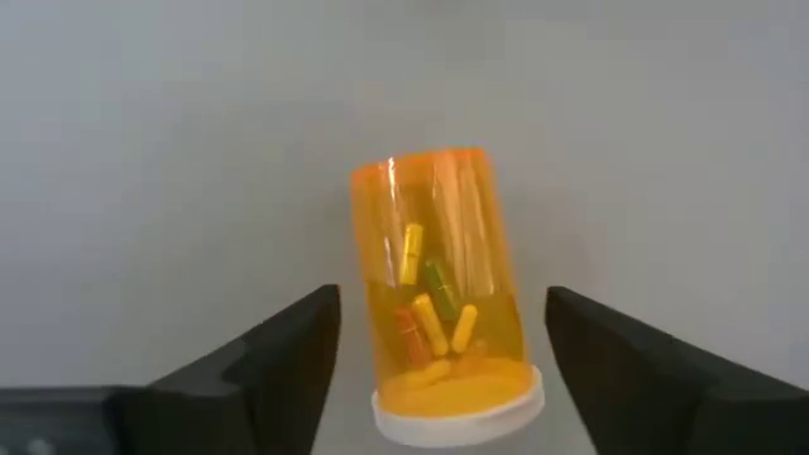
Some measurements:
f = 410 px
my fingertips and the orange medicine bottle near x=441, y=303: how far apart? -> I estimate 1.6 centimeters.
